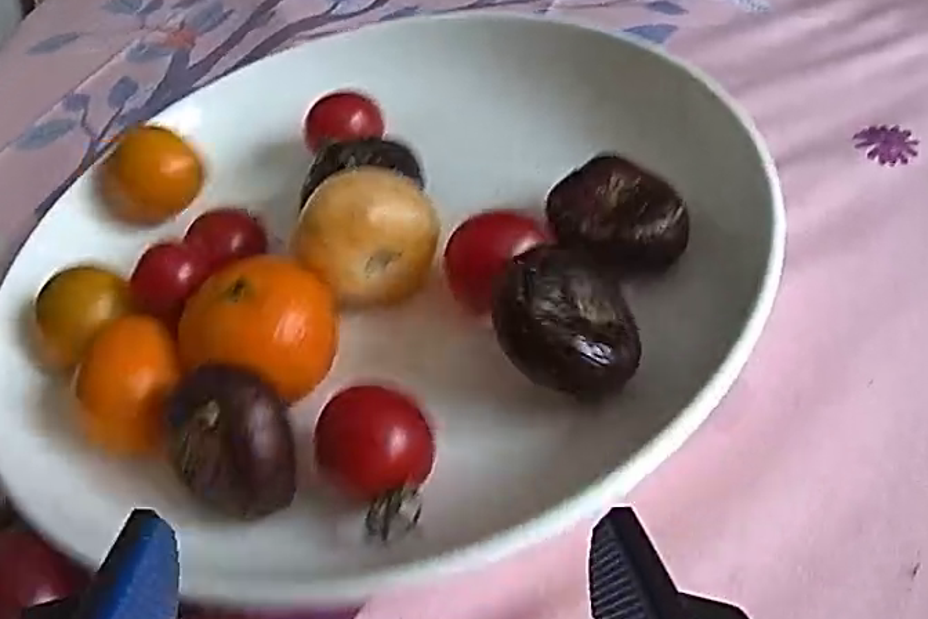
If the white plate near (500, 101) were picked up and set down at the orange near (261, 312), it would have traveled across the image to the left.
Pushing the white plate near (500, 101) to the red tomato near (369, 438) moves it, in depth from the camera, closer
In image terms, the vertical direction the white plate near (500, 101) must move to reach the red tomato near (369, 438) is down.
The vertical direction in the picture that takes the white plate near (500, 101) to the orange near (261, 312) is down.
